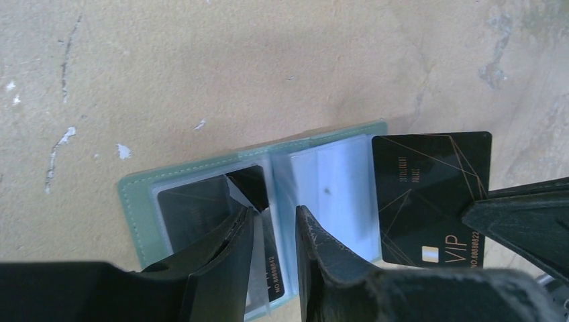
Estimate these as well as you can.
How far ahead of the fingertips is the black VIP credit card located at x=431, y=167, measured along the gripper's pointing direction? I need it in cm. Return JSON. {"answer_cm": 1.5}
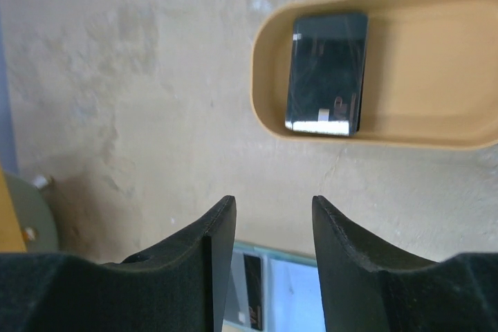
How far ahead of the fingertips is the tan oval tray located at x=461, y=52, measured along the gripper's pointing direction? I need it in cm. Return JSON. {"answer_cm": 11.1}
